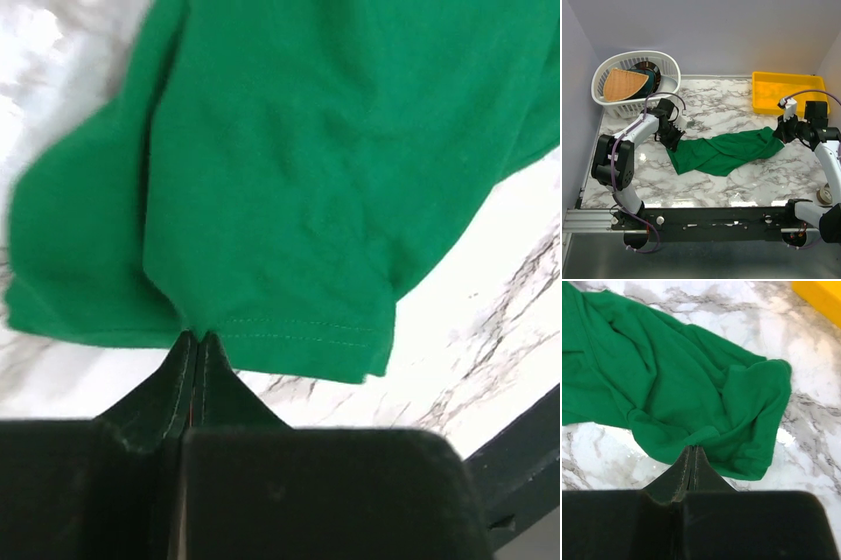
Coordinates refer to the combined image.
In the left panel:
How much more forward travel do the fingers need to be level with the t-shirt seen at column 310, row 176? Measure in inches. Roughly 2.2 in
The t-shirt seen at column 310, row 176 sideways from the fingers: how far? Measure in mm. 39 mm right
